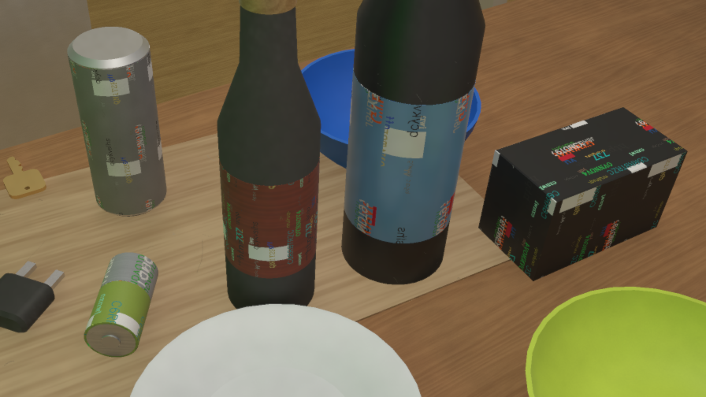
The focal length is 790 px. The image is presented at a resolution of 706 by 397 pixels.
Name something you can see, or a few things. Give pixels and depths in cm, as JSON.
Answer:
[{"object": "key", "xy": [23, 180], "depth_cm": 61.3}, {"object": "charger", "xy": [25, 298], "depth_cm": 50.3}, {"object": "box", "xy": [578, 191], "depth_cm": 52.6}, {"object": "can", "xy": [119, 119], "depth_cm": 53.3}]

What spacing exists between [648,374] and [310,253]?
0.750 ft

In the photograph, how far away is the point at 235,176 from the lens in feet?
1.483

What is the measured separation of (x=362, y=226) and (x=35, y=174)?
27.3 cm

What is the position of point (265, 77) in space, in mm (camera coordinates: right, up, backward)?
(-47, 64, -420)

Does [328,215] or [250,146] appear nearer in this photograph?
[250,146]

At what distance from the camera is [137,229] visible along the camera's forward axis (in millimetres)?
583

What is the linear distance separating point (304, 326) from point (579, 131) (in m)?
0.251

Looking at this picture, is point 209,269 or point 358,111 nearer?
point 358,111

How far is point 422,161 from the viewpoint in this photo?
19.13 inches

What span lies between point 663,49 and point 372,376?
22.17 inches

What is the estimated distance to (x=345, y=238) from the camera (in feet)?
1.840

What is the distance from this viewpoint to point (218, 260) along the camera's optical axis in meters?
0.563

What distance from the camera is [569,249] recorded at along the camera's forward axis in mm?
564

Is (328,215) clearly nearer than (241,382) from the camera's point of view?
No

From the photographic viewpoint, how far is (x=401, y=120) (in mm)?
467

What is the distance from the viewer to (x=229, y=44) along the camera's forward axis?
2583 mm

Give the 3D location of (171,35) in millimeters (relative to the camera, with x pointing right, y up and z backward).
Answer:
(-600, 537, -2604)
